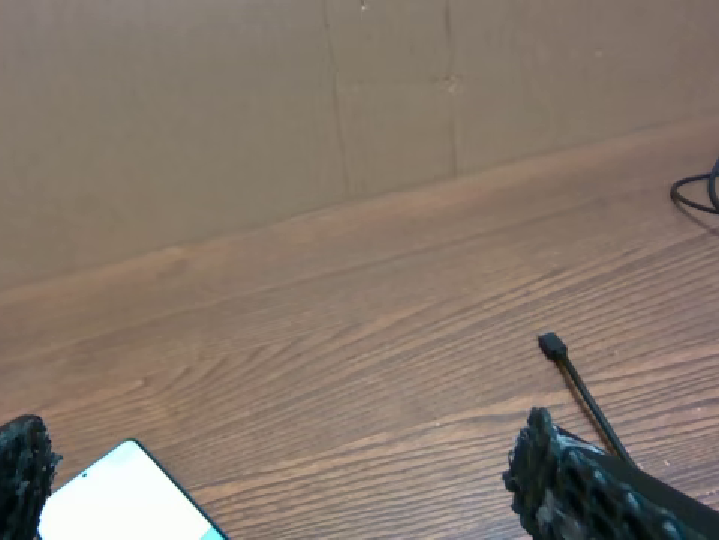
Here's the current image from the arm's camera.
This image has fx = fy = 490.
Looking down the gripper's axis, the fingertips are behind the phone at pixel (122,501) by 13 cm.
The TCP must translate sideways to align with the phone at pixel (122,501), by 10 cm left.
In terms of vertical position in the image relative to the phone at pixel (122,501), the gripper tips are further up.
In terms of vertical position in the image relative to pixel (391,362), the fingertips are further down.
